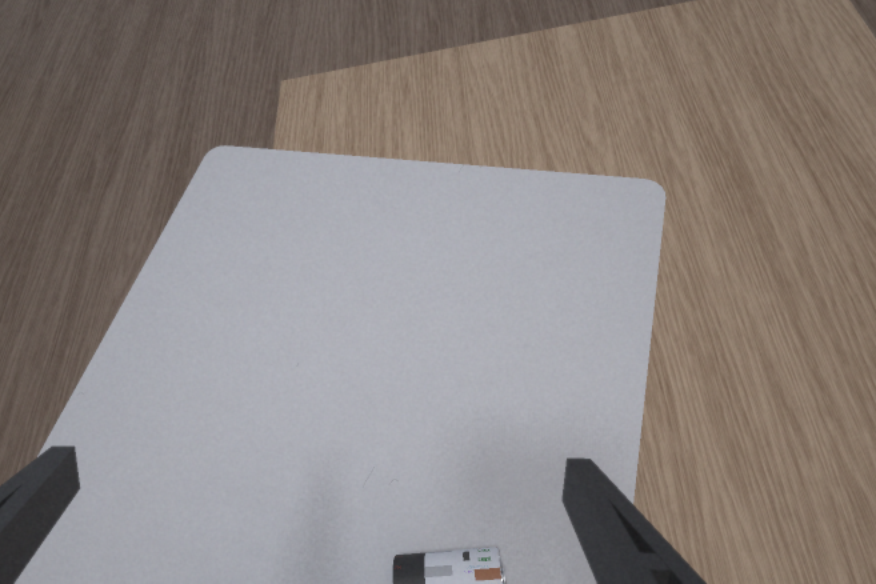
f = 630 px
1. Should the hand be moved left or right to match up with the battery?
right
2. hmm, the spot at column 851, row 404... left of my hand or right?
right
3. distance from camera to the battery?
35.4 cm
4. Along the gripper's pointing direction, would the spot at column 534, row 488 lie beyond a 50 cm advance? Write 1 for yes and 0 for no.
0
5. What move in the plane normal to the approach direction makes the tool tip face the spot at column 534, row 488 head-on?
11.2 cm to the right, 17.2 cm down
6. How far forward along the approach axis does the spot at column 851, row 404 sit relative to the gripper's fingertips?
24.1 cm
